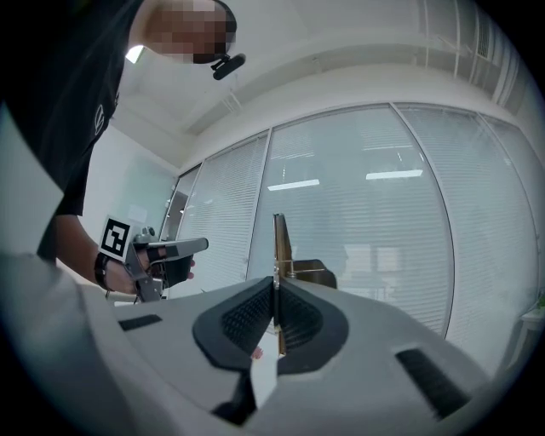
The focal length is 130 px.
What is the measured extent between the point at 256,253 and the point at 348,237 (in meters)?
0.52

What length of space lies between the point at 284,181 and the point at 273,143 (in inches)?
19.60

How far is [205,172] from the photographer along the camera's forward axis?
5.057 ft

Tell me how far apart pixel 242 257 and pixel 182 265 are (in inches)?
20.25

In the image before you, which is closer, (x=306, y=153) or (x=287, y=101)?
(x=306, y=153)

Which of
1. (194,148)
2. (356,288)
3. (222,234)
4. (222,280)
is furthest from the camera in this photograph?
(194,148)

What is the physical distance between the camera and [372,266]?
18.86 inches

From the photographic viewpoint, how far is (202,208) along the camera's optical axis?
1247 mm

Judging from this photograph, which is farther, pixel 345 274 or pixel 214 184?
pixel 214 184

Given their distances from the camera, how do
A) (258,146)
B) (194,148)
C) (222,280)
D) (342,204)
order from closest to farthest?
(342,204) → (222,280) → (258,146) → (194,148)

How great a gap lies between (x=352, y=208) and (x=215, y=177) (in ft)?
4.49

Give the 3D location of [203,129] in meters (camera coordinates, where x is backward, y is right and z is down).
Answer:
(-2.434, -1.621, -2.002)

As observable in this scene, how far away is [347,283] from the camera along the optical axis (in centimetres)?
50.8

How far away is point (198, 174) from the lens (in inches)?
63.97

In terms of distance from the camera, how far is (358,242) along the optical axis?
546mm

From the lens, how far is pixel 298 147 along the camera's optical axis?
3.094 ft

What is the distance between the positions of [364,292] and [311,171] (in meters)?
0.75

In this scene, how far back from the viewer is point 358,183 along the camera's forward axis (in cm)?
63.9

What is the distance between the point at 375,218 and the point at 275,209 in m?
0.57

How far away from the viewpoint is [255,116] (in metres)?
1.52

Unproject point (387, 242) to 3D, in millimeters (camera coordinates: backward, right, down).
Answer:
(-478, 537, 122)

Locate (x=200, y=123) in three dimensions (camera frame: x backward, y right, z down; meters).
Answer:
(-2.248, -1.600, -2.057)

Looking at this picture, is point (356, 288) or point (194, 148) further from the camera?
point (194, 148)
